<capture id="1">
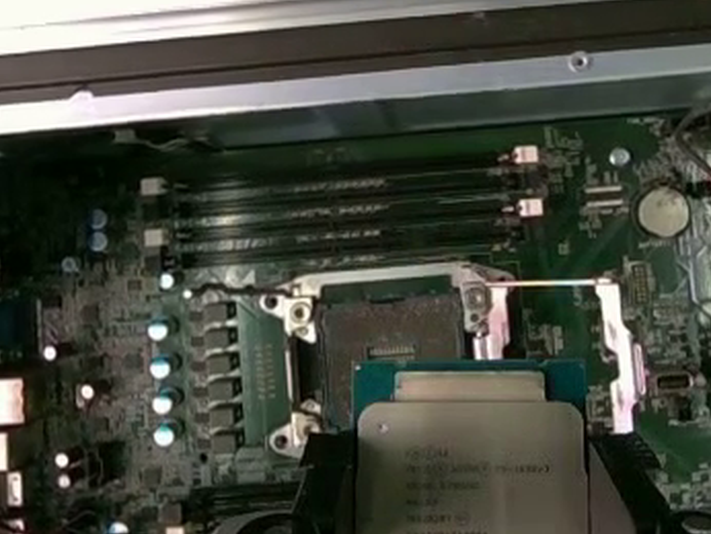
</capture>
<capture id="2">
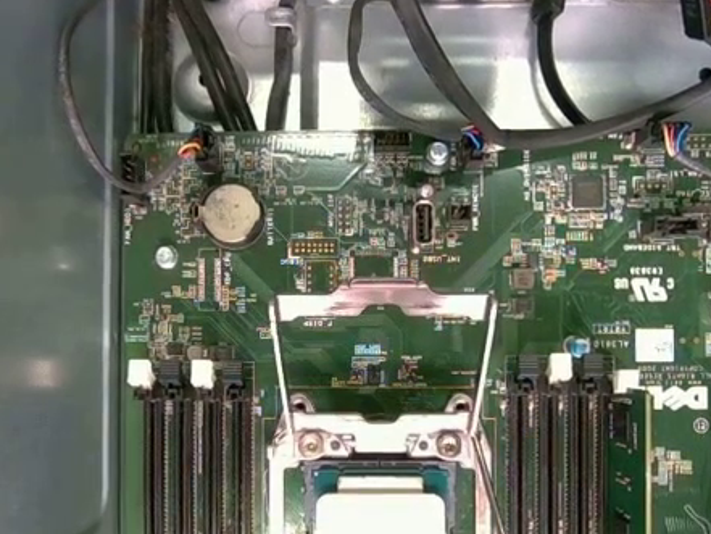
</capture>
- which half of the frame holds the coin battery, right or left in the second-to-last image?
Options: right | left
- right
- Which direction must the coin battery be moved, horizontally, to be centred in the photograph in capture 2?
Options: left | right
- right
